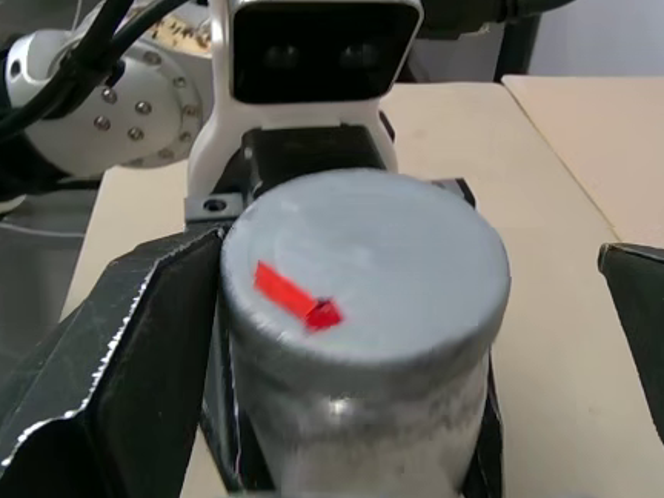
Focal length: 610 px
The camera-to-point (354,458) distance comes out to 3.6 in.
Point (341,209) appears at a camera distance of 4.1 in.
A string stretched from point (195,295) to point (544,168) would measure 19.8 in.
